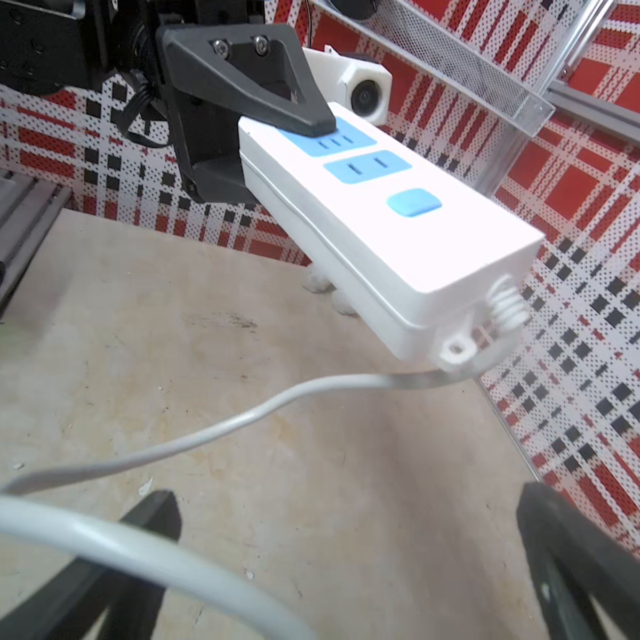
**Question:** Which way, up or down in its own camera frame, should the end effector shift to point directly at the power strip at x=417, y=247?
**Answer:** Up

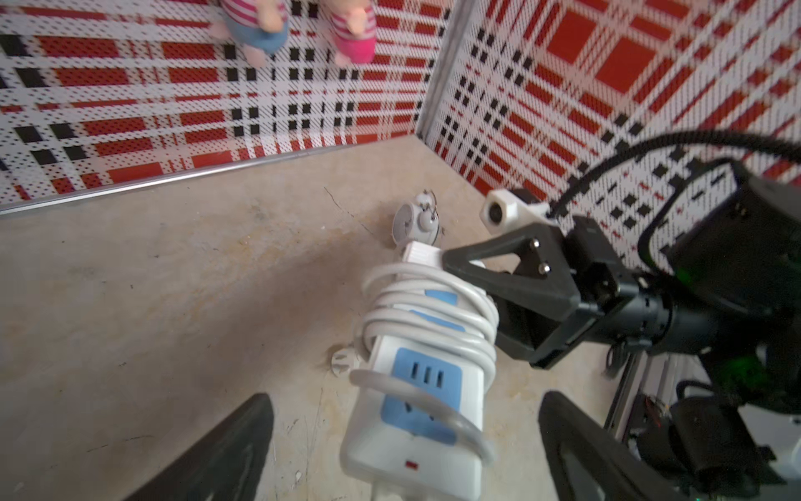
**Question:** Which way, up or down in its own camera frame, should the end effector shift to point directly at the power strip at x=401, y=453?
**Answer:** Down

